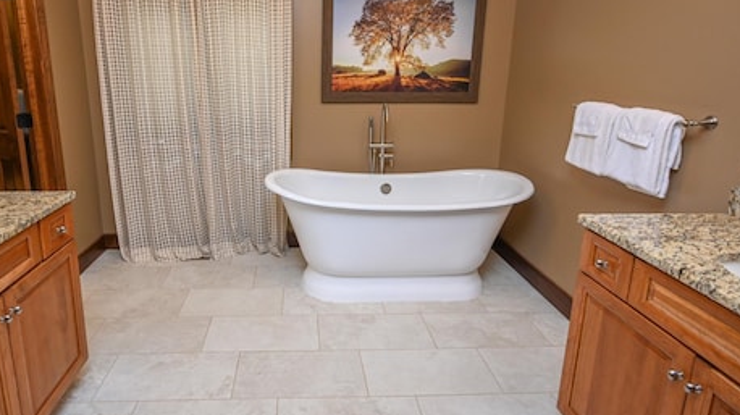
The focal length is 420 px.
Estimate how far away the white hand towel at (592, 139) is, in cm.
201.4
